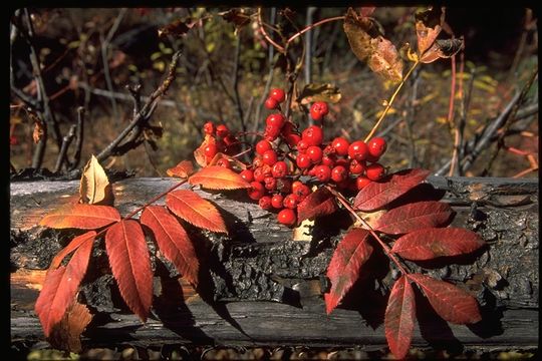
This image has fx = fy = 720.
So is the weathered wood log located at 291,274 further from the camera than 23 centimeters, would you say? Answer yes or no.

yes

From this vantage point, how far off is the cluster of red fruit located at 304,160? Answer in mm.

475 millimeters

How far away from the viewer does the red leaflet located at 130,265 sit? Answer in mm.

438 millimeters

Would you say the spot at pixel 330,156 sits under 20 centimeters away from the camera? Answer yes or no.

no

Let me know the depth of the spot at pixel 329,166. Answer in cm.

47.8 centimeters

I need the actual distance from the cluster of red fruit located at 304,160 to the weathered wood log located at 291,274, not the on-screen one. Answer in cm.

7.5 centimeters

